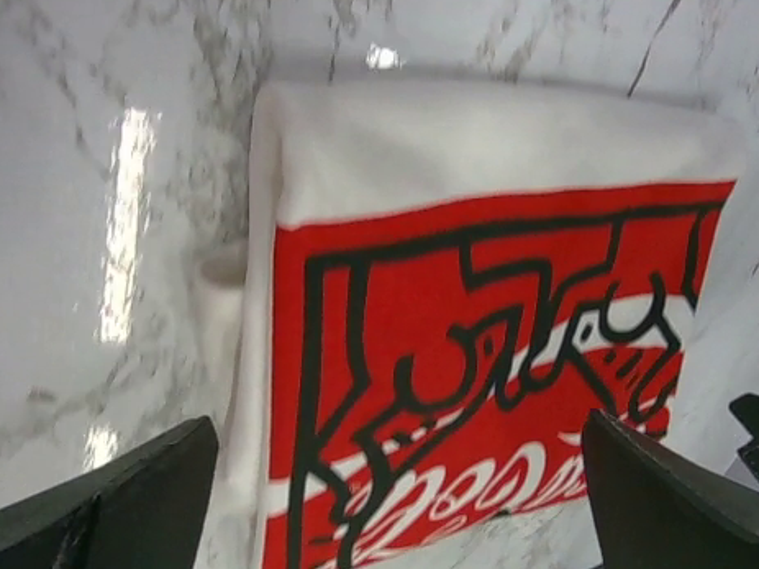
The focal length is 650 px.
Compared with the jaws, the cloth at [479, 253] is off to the right.
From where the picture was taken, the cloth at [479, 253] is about 9 in away.
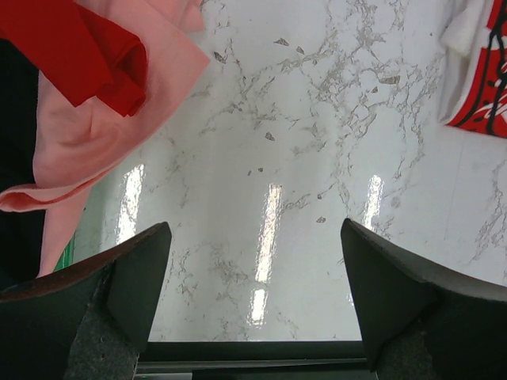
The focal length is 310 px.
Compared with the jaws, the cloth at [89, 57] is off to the left.
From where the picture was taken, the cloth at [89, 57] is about 6 in away.
